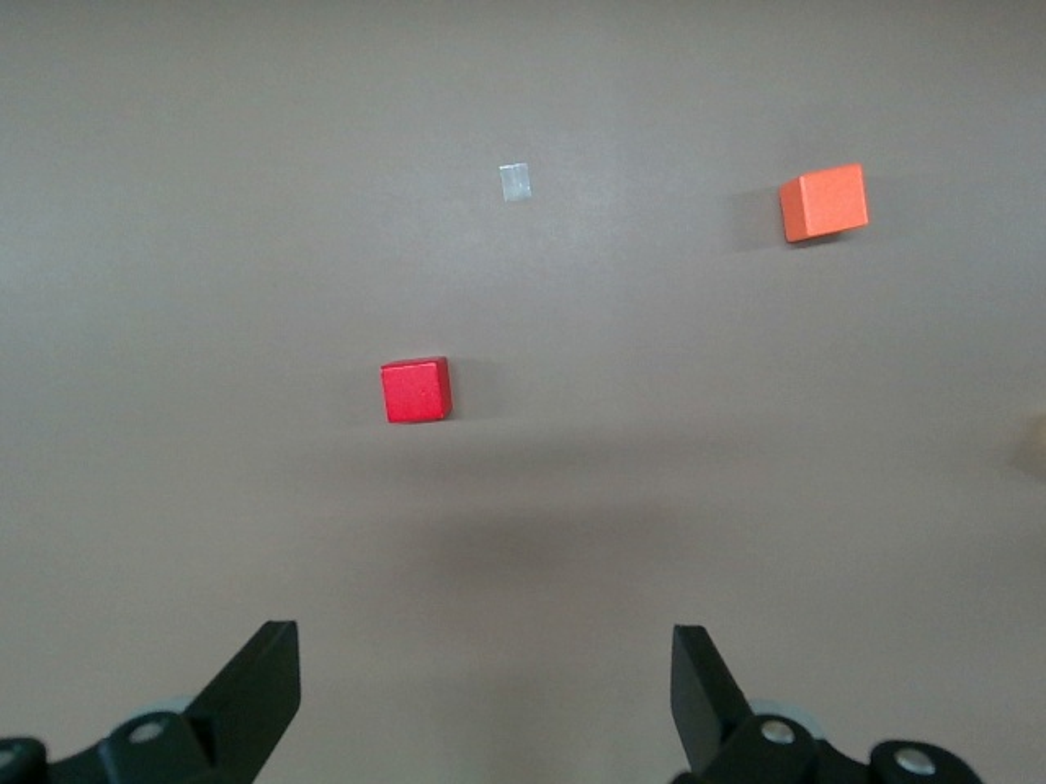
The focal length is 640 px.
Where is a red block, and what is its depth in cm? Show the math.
Pixel: (415, 384)
Edge pixels: (413, 359), (420, 421)
Size in the image = √((420 - 413)² + (421 - 359)²) = 62 px
Real size ≈ 5.3 cm
Distance from the camera = focal length × real size / size in the image = 640 × 5.3 / 62 = 54.7 cm
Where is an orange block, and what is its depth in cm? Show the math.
Pixel: (822, 203)
Edge pixels: (818, 172), (830, 233)
Size in the image = √((830 - 818)² + (233 - 172)²) = 62 px
Real size ≈ 4.9 cm
Distance from the camera = focal length × real size / size in the image = 640 × 4.9 / 62 = 50.6 cm
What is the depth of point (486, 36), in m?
0.54
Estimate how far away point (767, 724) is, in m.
0.11
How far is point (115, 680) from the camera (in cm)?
63.3
